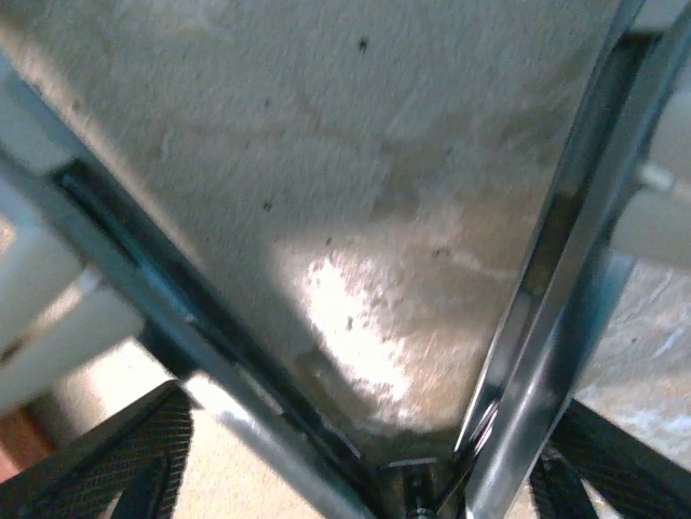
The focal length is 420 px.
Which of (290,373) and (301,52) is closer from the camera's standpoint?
(301,52)

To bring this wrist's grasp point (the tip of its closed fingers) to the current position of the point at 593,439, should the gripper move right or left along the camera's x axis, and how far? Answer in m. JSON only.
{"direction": "right", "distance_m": 0.038}

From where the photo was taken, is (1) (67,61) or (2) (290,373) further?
(2) (290,373)

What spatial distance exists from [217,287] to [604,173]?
71 millimetres

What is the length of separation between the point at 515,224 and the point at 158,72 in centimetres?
6.6

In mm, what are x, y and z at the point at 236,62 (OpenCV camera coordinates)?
(-17, -31, 67)

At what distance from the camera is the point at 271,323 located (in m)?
0.088

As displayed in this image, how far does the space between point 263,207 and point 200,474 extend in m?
0.077

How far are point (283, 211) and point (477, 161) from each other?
35 mm

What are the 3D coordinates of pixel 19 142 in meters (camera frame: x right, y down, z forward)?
(-0.048, -0.017, 0.062)

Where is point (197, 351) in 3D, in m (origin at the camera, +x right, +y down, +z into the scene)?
(-0.024, 0.016, 0.069)

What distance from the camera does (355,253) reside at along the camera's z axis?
8.1cm

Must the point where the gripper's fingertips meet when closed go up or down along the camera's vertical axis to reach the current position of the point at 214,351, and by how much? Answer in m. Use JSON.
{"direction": "up", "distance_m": 0.017}

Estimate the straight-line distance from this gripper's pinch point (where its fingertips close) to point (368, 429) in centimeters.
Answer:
1.1

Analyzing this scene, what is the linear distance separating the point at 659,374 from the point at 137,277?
0.345 ft

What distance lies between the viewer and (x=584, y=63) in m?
0.065

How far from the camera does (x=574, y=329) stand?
69 mm

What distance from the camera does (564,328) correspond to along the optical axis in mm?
69

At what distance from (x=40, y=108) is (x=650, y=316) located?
0.382ft

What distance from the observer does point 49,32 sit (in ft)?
0.217

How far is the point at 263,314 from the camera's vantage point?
8.7 centimetres

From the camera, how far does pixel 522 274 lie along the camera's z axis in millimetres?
81

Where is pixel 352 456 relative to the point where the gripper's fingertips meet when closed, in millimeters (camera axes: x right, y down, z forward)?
(0, 16, 6)

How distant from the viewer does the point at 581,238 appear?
66 millimetres
